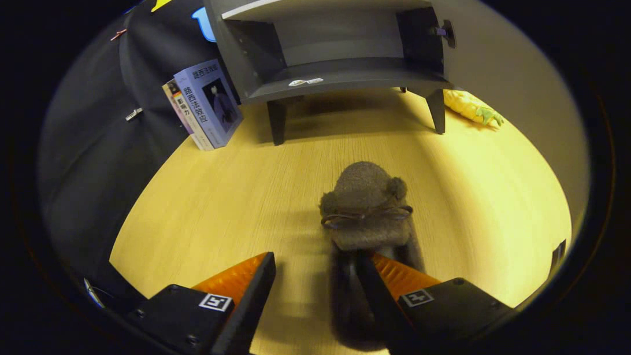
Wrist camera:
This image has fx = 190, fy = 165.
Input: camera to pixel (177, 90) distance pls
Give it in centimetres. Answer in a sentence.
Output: I'd estimate 27.6 centimetres.
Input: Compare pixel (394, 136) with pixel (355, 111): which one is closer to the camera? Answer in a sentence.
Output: Pixel (394, 136) is in front.
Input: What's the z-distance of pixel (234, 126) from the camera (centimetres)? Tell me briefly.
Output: Depth: 46.9 centimetres.
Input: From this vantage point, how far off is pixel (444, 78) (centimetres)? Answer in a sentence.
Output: I'd say 21.6 centimetres.
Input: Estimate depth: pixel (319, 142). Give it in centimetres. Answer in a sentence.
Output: The camera is 35.7 centimetres from pixel (319, 142).
